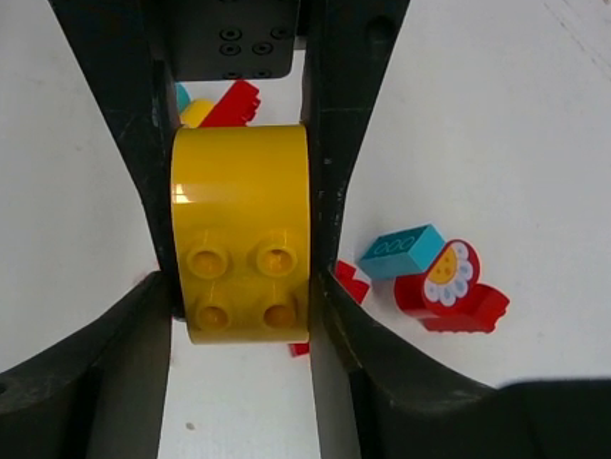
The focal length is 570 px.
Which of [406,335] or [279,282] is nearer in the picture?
[279,282]

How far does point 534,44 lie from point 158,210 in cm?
57.9

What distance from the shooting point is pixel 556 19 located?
0.635 meters

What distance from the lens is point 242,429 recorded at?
1.253 feet

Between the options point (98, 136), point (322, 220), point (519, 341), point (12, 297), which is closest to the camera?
point (322, 220)

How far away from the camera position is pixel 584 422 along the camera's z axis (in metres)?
0.034

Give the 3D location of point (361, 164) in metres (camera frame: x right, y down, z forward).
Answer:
(0.047, -0.056, 0.488)

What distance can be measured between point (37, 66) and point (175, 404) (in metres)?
0.284

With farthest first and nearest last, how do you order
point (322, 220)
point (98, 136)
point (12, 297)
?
point (98, 136), point (12, 297), point (322, 220)

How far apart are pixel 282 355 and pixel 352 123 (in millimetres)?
295

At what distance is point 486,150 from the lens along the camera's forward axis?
535 millimetres

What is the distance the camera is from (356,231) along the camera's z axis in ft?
1.518

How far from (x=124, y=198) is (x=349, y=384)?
0.368 meters

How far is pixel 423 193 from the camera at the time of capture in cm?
49.6

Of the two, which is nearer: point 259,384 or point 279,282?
point 279,282

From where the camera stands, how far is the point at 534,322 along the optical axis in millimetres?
482

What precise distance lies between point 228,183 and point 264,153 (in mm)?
11

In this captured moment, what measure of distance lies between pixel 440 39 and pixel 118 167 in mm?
349

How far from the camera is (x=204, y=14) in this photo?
0.146 m

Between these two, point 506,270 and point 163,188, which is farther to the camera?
point 506,270

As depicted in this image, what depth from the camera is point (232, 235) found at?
134 mm

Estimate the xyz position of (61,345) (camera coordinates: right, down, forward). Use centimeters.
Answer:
(-4.2, 2.0, 9.4)

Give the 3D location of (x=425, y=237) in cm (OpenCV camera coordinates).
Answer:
(8.4, 0.5, 40.4)
